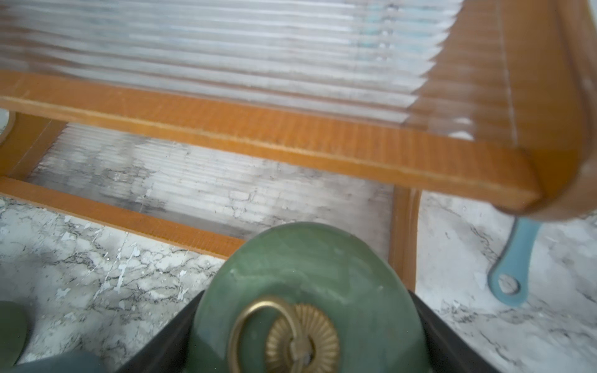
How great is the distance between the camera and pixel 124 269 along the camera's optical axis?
0.225m

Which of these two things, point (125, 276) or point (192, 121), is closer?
point (192, 121)

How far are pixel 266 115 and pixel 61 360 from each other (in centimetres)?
25.9

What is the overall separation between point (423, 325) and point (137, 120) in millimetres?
134

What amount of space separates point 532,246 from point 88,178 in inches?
19.81

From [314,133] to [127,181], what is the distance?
0.942ft

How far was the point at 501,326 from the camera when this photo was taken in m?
0.180

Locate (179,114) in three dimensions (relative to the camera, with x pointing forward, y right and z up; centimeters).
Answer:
(9.0, -5.2, 2.8)

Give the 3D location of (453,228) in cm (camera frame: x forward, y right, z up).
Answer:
(21.2, 15.6, -4.1)

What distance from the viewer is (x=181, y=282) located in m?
0.215

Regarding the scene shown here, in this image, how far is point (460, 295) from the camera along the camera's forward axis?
19.1 centimetres

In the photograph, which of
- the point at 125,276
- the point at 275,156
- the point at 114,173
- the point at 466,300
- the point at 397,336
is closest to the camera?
the point at 397,336

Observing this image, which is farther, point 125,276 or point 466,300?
point 125,276

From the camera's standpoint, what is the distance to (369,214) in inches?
8.67

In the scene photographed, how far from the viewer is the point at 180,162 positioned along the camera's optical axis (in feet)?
0.872

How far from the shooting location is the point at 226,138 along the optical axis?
8.3 centimetres

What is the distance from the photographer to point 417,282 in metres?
0.197

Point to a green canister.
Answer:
(303, 258)
